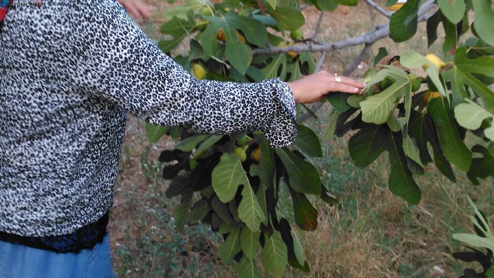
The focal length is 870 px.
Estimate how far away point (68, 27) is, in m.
1.74
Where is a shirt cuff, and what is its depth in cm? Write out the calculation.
Position in the image: (282, 117)
Edge pixels: (281, 146), (282, 81)
Span in the image = sqrt((282 - 281)**2 + (146 - 81)**2) = 65 px
Physical span ~ 14.6 cm
Distance from the camera = focal length * physical span / span in the image = 870 * 14.6 / 65 = 195.4 cm
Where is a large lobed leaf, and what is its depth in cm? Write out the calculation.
Position in the image: (397, 158)
Edge pixels: (361, 130), (419, 200)
Span in the image = sqrt((419 - 361)**2 + (200 - 130)**2) = 91 px
Physical span ~ 21.6 cm
Distance from the camera = focal length * physical span / span in the image = 870 * 21.6 / 91 = 206.5 cm
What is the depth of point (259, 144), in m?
2.31
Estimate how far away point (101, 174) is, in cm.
206.9
